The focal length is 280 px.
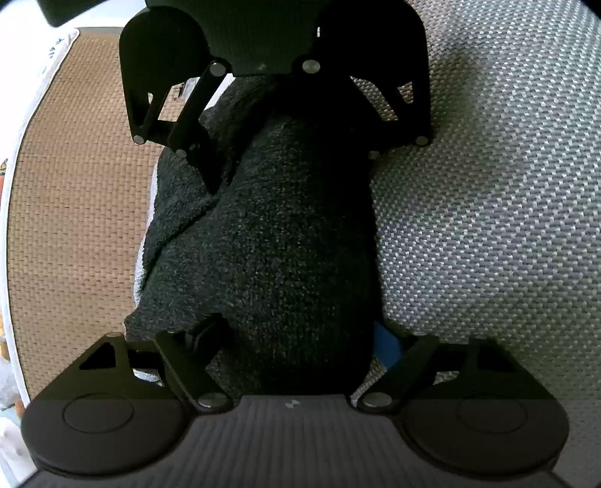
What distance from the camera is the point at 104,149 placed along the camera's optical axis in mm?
355

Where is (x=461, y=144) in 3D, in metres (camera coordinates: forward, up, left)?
(0.108, 0.049, -0.070)

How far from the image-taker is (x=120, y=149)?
365mm

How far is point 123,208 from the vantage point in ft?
1.233

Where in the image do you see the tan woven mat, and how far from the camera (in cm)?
(75,187), 33.5 cm

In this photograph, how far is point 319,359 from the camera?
0.120 metres

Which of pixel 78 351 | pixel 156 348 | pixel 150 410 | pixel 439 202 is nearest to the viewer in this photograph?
pixel 150 410

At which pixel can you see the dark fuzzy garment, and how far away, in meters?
(285, 233), 0.125 meters

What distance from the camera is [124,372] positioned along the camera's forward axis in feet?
0.205

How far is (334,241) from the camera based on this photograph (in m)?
0.128

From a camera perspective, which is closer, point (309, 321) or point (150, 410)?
point (150, 410)

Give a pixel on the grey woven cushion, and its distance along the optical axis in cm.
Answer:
(488,187), 9.9 cm

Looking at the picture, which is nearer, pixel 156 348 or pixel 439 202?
pixel 156 348

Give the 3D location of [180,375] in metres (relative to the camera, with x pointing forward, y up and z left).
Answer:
(0.069, -0.035, 0.036)

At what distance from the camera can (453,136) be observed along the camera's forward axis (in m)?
0.111

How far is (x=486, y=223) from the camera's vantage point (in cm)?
10.1

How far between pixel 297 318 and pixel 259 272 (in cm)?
2.7

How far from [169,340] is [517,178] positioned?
0.146 metres

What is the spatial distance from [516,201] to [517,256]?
2.2 cm

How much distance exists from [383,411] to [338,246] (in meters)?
0.082
